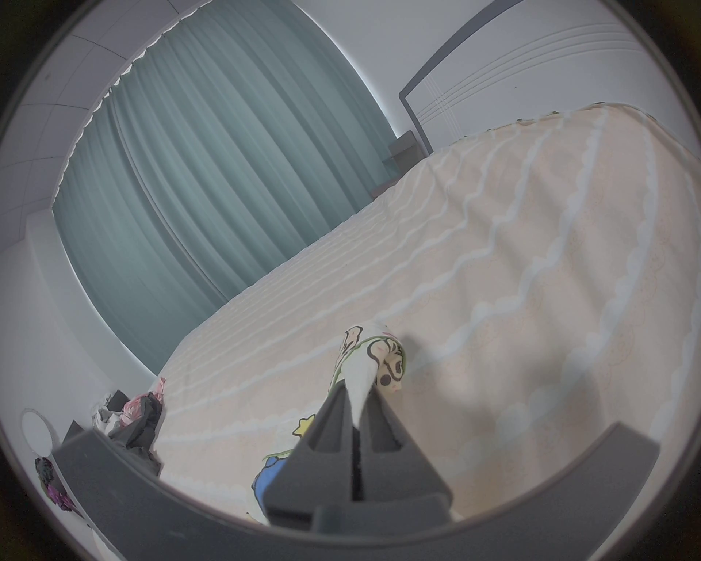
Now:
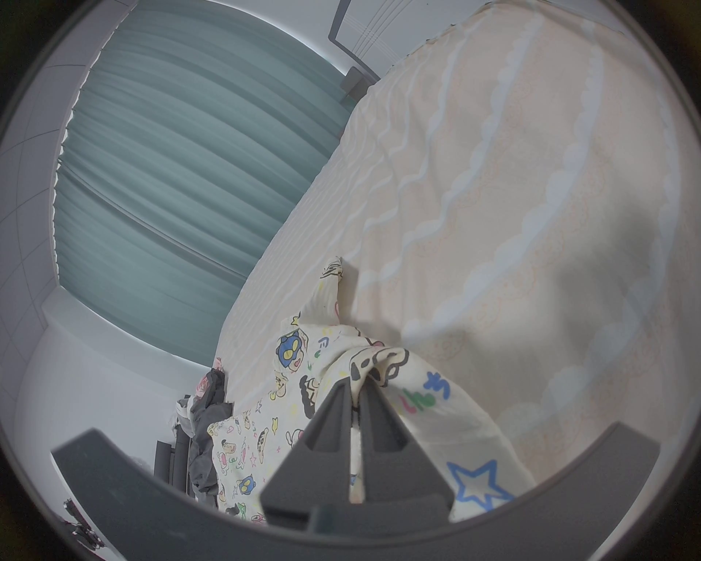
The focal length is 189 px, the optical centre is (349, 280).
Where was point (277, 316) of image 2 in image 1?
[259, 387]
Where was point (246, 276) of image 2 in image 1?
[227, 299]
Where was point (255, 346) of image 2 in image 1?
[211, 408]
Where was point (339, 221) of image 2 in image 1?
[395, 284]
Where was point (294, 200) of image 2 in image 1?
[307, 239]
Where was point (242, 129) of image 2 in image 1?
[284, 151]
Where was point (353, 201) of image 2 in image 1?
[423, 264]
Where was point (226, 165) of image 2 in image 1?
[254, 179]
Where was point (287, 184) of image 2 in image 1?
[306, 221]
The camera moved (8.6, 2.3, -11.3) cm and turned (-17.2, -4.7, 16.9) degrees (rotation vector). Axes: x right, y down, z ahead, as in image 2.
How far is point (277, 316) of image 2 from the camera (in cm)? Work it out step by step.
In image 1: (259, 387)
Lens distortion: too large to triangulate
Estimated depth ~ 37.5 cm
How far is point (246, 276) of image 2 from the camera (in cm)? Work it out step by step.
In image 1: (227, 299)
Lens distortion: too large to triangulate
Estimated depth ~ 151.6 cm
